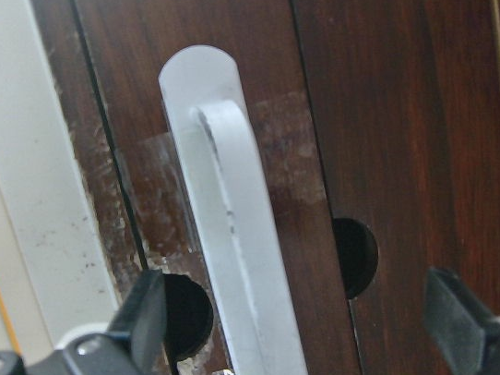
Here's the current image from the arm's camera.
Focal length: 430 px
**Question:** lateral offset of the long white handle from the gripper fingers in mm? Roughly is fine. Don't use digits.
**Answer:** Thirty-five millimetres to the left

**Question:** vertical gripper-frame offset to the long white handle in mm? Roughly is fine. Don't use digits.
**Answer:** Sixty-seven millimetres up

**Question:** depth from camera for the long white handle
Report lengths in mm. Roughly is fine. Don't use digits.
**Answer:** One hundred sixty millimetres

